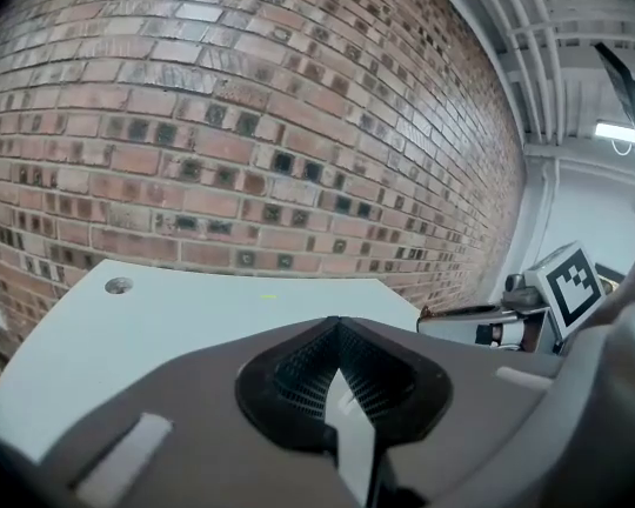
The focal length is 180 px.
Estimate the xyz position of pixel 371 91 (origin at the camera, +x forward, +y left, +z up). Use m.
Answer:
(0.360, -0.141, 0.451)

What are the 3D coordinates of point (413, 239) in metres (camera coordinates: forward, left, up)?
(0.655, -0.387, 0.055)

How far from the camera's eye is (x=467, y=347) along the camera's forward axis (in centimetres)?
6.1

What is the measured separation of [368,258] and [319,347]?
1.738 feet

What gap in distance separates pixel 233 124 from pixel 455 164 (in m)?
0.879

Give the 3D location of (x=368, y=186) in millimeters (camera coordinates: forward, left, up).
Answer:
(479, -148, 197)

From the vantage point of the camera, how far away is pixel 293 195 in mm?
409

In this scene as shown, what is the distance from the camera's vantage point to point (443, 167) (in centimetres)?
58.3

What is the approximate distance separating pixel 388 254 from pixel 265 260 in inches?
17.04

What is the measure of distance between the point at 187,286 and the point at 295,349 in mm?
373

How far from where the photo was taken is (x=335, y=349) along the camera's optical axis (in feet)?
0.341

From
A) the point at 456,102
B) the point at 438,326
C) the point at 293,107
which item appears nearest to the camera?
the point at 438,326

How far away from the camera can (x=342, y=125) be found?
0.379 meters

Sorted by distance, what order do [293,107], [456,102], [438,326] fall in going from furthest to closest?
1. [456,102]
2. [293,107]
3. [438,326]

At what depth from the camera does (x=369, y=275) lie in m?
0.624

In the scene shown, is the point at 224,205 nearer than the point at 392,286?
Yes

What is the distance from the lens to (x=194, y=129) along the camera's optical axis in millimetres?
272

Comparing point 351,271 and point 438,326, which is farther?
point 351,271

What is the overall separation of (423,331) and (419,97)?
71.3cm

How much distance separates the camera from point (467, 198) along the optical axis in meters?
0.745

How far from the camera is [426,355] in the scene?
6.2 centimetres

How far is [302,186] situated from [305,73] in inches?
10.94
